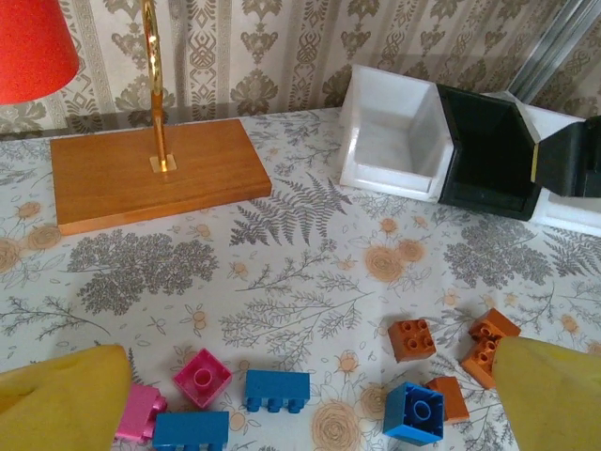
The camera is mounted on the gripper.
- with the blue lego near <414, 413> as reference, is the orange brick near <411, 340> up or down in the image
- Up
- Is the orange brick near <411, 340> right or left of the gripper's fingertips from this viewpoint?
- Right
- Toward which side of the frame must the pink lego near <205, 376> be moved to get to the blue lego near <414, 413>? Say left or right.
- Right
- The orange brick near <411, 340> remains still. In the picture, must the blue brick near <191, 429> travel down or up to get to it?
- Up
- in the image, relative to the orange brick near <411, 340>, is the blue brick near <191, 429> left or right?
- Left
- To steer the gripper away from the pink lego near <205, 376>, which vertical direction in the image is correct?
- Up
